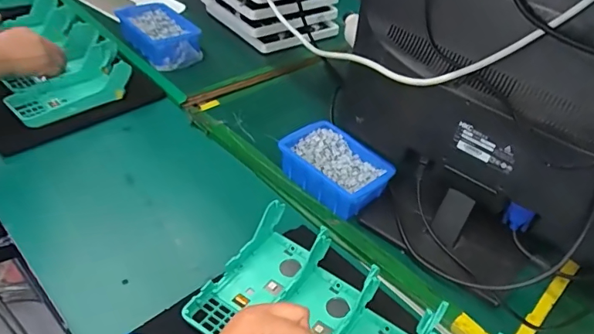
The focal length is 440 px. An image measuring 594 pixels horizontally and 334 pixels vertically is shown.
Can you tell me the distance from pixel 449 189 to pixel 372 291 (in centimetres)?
16.6

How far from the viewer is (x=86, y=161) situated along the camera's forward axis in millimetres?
689

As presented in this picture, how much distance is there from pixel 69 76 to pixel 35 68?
2.12 inches

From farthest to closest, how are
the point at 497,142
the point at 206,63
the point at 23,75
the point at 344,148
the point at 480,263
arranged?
the point at 206,63 → the point at 23,75 → the point at 344,148 → the point at 480,263 → the point at 497,142

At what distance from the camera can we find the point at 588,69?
1.334ft

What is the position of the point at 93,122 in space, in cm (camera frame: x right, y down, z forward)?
(-31.1, -6.6, 74.7)

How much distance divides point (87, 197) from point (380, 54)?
1.463ft

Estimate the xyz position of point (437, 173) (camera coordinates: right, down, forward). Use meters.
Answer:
(0.180, 0.008, 0.542)

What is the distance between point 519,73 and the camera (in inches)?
17.77

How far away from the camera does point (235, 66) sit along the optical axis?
910 mm

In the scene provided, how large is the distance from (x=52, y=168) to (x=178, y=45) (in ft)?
1.03

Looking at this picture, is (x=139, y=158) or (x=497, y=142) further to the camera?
(x=139, y=158)

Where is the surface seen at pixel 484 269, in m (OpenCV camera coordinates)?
(0.237, 0.129, 0.519)

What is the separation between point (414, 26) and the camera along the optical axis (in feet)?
1.76

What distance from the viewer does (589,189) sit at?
0.43m

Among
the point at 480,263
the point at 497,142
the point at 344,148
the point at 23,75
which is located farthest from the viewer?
the point at 23,75

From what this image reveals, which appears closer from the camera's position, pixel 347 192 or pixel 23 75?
pixel 347 192

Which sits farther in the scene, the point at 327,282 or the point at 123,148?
the point at 123,148

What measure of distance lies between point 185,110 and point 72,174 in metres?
0.19

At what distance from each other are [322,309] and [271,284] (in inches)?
2.62

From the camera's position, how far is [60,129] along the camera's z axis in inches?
28.90

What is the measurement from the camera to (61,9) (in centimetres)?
90.6

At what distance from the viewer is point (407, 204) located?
0.59 metres
